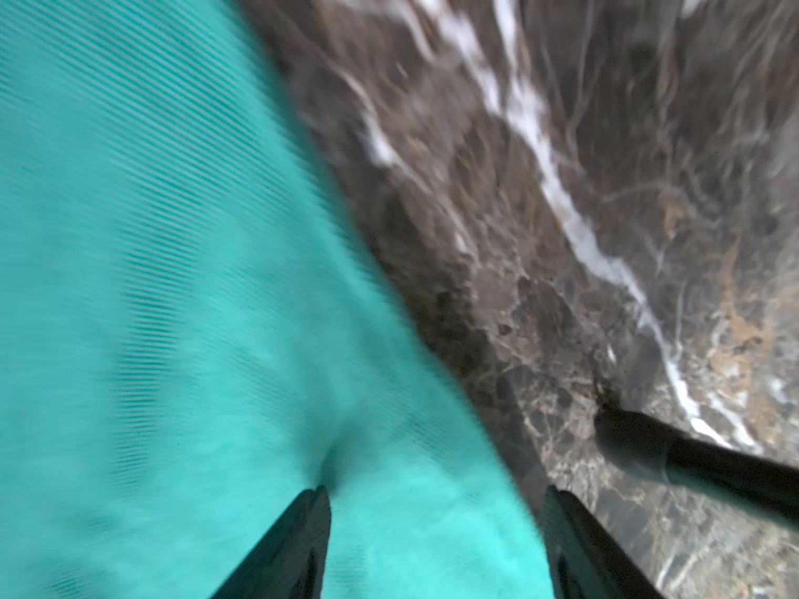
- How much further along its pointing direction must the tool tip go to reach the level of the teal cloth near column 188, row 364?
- That'd be 1.2 cm.
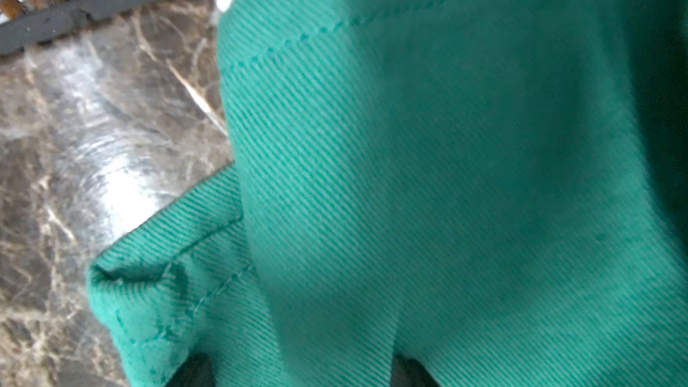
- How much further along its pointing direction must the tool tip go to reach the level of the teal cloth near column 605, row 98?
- That'd be 2.5 cm.
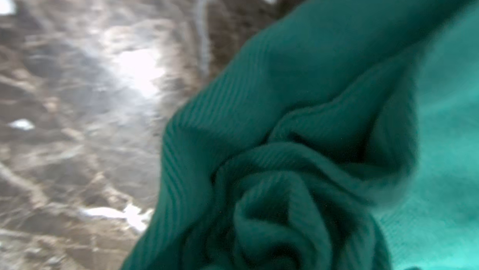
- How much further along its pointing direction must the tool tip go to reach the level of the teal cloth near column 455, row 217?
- That'd be 2.2 cm.
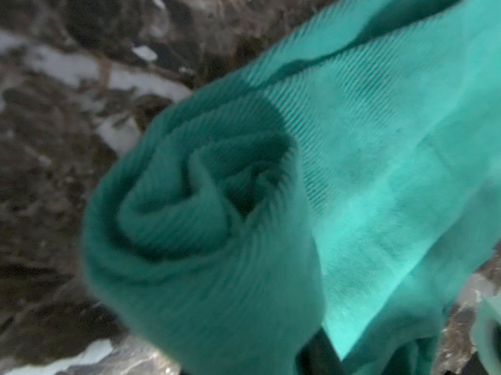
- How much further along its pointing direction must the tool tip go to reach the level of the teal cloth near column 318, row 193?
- That'd be 2.3 cm.
